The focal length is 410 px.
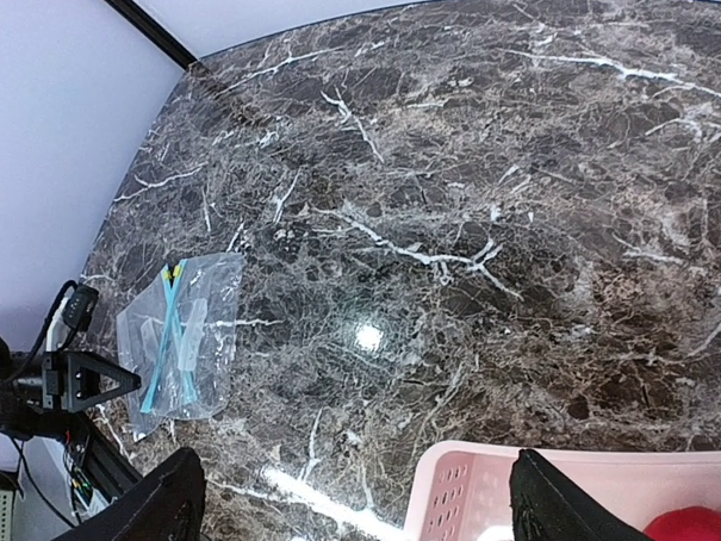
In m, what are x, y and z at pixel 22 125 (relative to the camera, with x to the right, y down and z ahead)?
(-0.628, -0.269, 0.544)

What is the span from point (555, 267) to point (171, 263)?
464 mm

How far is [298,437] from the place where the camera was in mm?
334

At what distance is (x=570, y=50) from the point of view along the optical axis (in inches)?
13.61

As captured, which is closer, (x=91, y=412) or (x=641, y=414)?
(x=641, y=414)

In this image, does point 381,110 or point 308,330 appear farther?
point 381,110

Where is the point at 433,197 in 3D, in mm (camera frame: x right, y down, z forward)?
(65, -66, 360)

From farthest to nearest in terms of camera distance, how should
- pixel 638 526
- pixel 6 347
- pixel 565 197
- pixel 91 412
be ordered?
pixel 91 412 → pixel 6 347 → pixel 565 197 → pixel 638 526

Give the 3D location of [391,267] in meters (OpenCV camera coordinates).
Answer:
(0.027, -0.003, 0.354)

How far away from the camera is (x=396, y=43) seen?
46.8 centimetres

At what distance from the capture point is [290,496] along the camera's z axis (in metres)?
0.32

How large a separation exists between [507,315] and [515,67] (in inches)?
10.32

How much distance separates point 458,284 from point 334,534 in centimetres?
23.0

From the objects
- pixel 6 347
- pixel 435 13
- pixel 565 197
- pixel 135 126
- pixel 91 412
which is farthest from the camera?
pixel 135 126

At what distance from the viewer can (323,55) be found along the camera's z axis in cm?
53.0

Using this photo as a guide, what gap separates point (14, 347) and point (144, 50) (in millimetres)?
680

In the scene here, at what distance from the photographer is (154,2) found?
2.119 feet

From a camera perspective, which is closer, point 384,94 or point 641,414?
point 641,414

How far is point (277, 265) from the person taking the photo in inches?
16.42

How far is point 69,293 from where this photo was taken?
0.40m

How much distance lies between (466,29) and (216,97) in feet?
1.43

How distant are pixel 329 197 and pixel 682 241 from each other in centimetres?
33.1

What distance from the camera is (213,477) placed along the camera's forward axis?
358 millimetres
